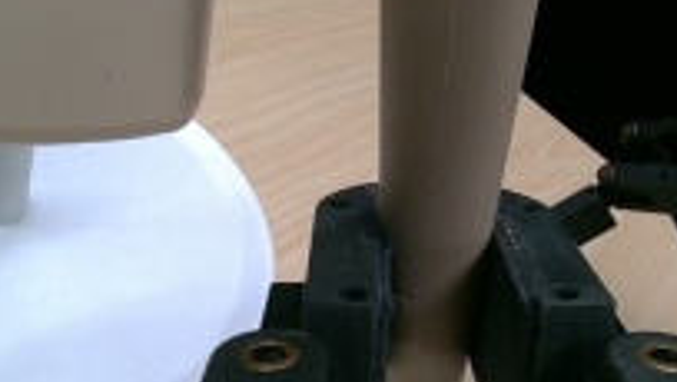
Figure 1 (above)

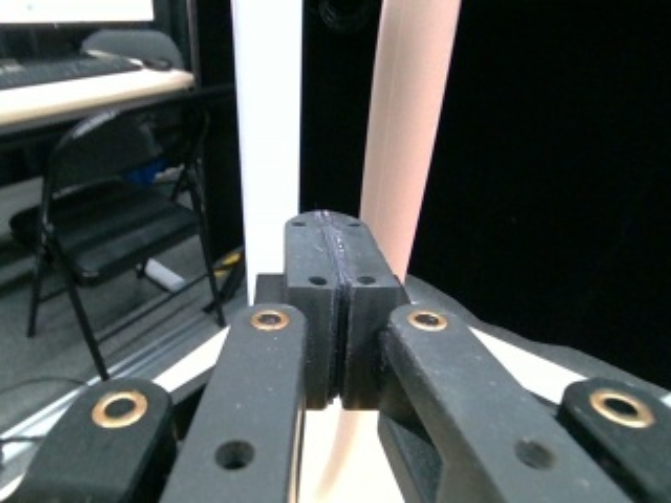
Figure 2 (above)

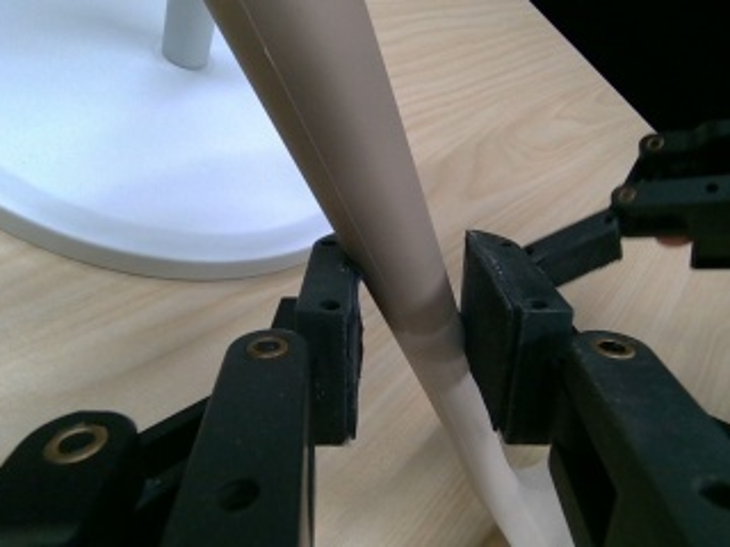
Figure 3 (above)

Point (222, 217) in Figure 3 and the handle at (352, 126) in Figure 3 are 5 inches apart.
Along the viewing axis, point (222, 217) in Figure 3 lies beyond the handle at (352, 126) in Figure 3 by 4 inches.
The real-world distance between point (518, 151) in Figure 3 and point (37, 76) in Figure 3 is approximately 10 inches.
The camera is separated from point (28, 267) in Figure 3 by 6 inches.
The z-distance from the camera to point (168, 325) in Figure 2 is 57 inches.
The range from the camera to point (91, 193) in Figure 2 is 50 inches.
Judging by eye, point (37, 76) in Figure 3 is 7 inches from the camera.
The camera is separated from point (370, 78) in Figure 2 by 54 inches.
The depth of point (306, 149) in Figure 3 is 3 inches.
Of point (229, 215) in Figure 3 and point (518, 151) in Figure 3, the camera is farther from point (518, 151) in Figure 3.
